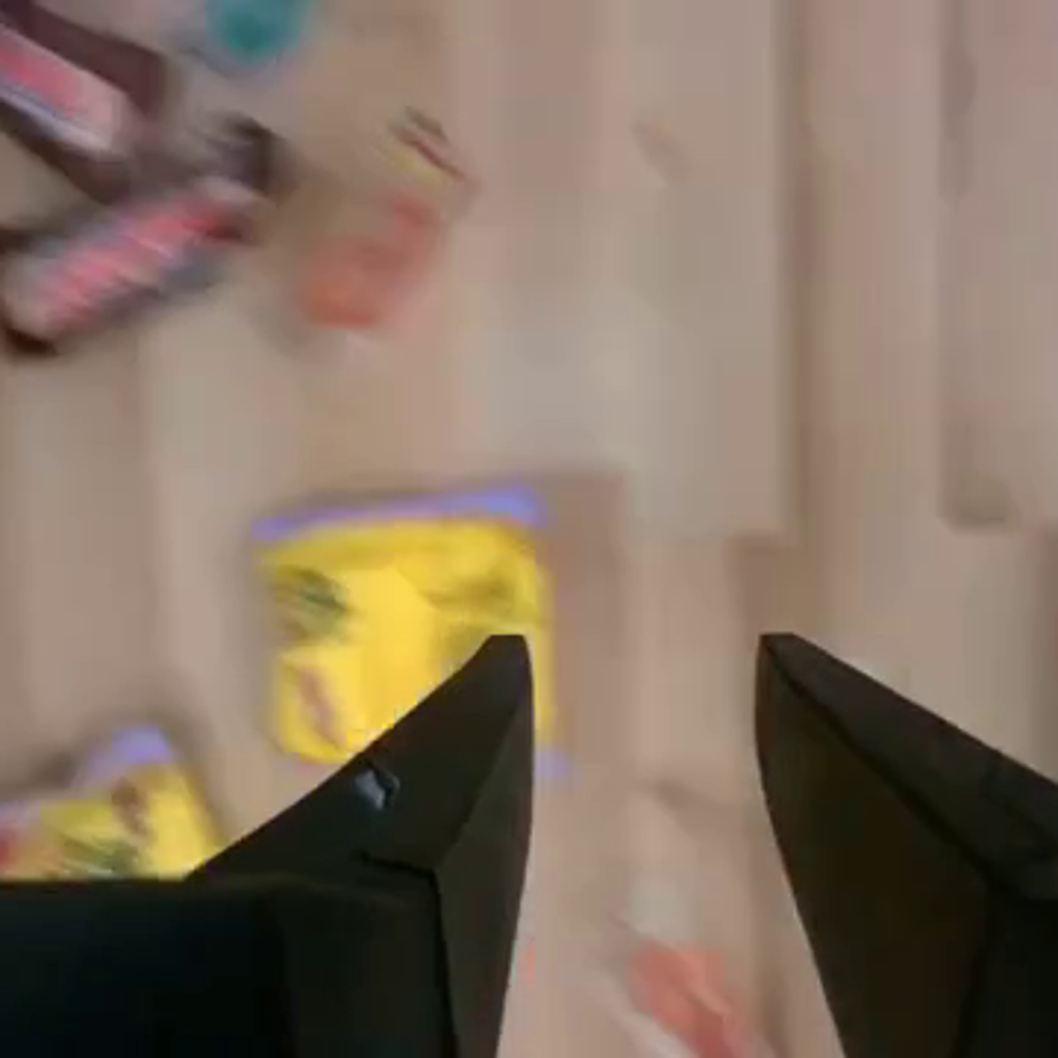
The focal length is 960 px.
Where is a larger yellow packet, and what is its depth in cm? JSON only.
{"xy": [401, 577], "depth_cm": 26.2}
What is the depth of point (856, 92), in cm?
25.1
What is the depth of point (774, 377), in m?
0.259
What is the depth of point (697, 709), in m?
0.270
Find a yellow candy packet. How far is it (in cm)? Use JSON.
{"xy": [116, 827], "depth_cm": 26.4}
